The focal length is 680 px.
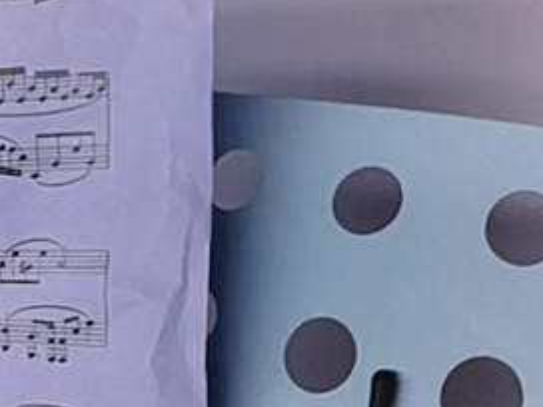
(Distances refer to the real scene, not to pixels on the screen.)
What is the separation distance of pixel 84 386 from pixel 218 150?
0.268 feet

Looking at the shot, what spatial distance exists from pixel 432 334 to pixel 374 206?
0.126 ft

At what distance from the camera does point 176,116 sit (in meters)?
0.174

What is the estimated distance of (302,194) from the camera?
190 millimetres

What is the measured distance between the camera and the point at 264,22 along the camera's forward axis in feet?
1.813

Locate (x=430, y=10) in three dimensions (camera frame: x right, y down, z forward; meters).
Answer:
(0.119, -0.149, 0.496)

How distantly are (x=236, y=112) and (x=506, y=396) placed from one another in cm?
11.7

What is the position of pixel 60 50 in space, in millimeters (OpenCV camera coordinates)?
(-56, -41, 172)

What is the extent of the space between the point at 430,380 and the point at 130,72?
0.357ft

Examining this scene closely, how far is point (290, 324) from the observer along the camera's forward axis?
0.178 m

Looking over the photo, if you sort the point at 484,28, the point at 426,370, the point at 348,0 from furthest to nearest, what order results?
the point at 348,0 > the point at 484,28 > the point at 426,370

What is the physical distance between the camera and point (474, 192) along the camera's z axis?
168mm

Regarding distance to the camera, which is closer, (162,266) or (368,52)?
(162,266)

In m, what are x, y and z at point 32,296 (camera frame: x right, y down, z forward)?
(-0.065, 0.024, 0.176)

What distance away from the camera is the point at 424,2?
498mm

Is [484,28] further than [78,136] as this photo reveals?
Yes

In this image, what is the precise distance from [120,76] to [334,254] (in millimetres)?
74

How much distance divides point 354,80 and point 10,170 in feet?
1.219

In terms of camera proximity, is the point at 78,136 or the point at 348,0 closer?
the point at 78,136

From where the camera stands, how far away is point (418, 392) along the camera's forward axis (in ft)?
0.516

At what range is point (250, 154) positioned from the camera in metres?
0.203

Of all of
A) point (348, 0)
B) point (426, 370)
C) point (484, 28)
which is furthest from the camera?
point (348, 0)

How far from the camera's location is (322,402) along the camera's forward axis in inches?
6.56
